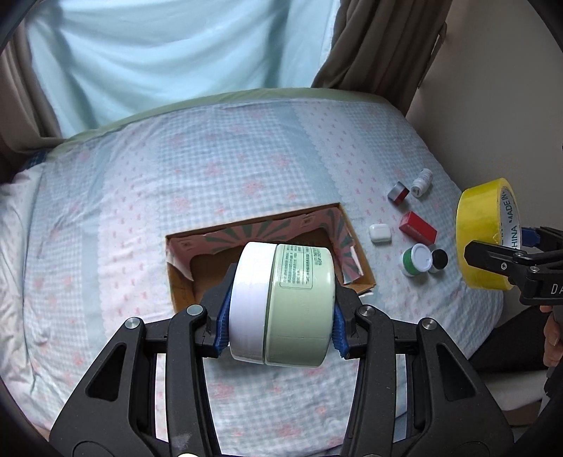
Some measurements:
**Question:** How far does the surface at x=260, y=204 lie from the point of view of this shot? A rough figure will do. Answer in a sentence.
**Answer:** From where the picture was taken, the surface at x=260, y=204 is about 48 cm away.

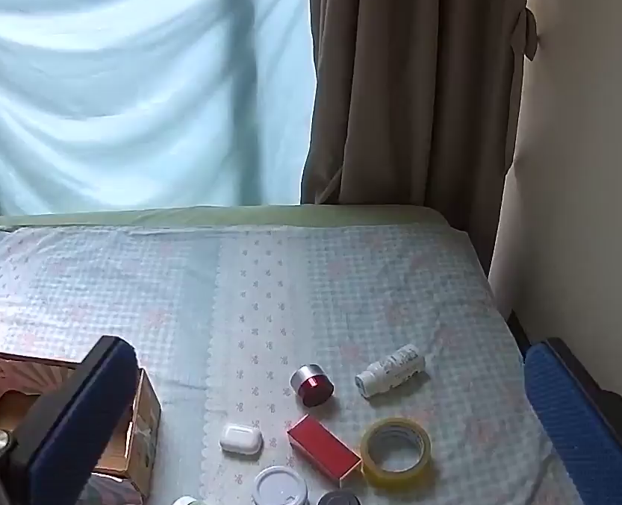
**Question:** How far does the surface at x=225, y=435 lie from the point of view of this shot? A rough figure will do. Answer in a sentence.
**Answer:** From where the picture was taken, the surface at x=225, y=435 is about 63 cm away.

